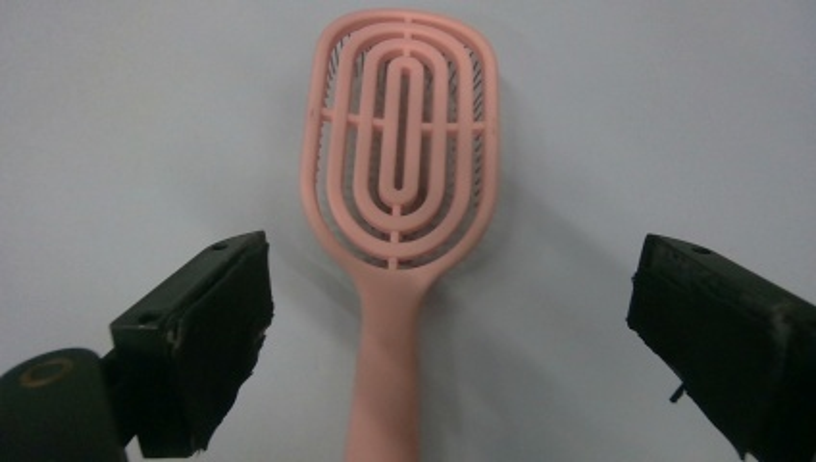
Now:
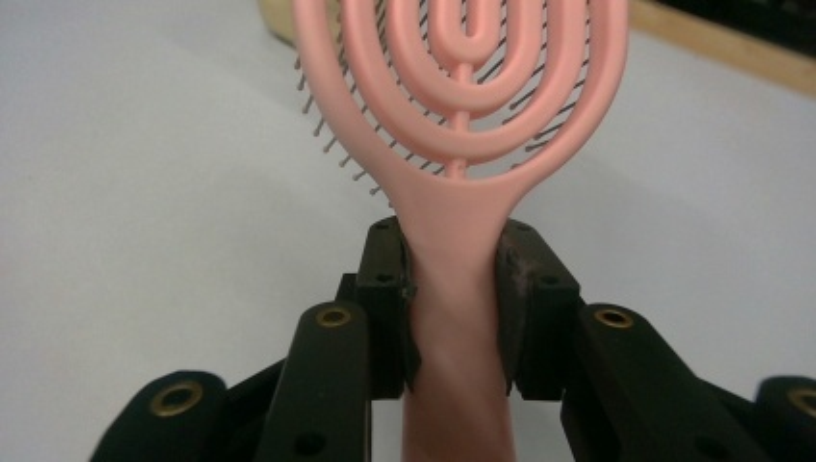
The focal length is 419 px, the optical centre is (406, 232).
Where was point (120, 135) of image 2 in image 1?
out of view
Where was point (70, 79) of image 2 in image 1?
out of view
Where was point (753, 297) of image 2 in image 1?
[621, 141]
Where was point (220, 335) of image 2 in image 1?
[65, 151]
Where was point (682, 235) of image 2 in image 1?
[571, 72]
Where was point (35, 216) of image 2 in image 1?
out of view
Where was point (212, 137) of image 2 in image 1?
out of view
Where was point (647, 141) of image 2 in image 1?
out of view
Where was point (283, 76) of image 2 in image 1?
out of view
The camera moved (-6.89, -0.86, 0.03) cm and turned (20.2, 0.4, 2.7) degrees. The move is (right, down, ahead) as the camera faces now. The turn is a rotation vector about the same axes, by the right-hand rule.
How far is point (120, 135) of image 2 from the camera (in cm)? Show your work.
Same point in image 1: out of view, so can't triangulate
Depth: about 23.3 cm
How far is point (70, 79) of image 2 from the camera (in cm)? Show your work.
Same point in image 1: out of view, so can't triangulate
Depth: about 25.5 cm
